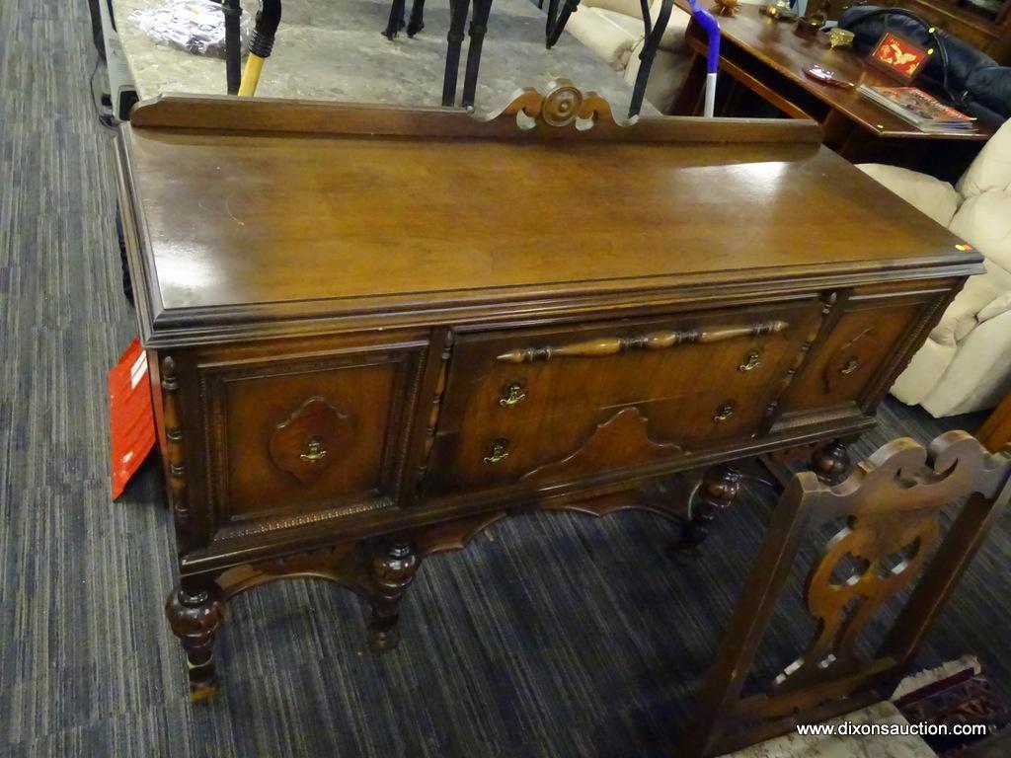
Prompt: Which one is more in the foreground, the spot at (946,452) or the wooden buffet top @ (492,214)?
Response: spot at (946,452)

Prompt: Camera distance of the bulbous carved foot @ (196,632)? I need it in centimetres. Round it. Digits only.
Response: 218

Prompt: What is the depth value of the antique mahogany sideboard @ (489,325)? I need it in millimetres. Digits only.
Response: 1944

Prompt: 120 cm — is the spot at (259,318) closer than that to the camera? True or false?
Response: False.

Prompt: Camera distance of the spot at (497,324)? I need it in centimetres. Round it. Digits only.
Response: 195

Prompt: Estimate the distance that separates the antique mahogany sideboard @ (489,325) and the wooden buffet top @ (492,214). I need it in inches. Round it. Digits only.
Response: 10

